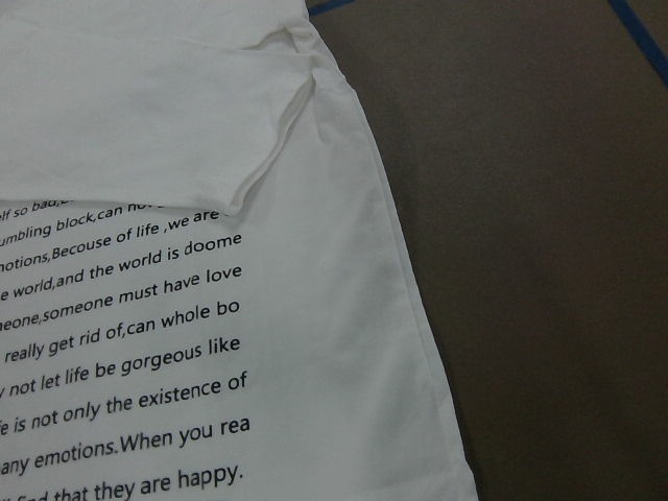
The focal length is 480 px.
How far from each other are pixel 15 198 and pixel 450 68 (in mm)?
334

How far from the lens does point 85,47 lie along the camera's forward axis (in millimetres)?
423

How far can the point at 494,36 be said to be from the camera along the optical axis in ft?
1.076

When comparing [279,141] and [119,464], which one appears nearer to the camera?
[119,464]

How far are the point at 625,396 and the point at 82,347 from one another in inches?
11.93

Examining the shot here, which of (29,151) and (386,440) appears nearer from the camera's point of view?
(386,440)

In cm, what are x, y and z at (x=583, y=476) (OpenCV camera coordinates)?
(11.1, 10.2, 21.5)

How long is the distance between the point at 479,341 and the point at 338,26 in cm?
25.9

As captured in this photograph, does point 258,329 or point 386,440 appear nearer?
point 386,440

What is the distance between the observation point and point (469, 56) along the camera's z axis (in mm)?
326

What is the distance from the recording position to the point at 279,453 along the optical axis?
247 mm

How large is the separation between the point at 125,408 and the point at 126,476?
36mm

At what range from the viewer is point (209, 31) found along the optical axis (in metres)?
0.393

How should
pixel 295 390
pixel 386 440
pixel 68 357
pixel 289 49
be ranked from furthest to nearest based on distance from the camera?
1. pixel 289 49
2. pixel 68 357
3. pixel 295 390
4. pixel 386 440

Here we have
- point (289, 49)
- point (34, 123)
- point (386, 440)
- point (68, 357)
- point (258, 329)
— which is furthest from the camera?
point (34, 123)

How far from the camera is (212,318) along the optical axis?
0.288 metres

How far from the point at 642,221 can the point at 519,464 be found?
14.2 cm

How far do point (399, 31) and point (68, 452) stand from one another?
347 millimetres

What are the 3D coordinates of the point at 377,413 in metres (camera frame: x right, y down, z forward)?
(0.021, 0.083, 0.244)

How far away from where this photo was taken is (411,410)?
240mm

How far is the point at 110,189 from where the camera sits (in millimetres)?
347

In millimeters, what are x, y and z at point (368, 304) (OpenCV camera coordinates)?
(19, 31, 268)

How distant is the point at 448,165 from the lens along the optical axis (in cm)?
29.6
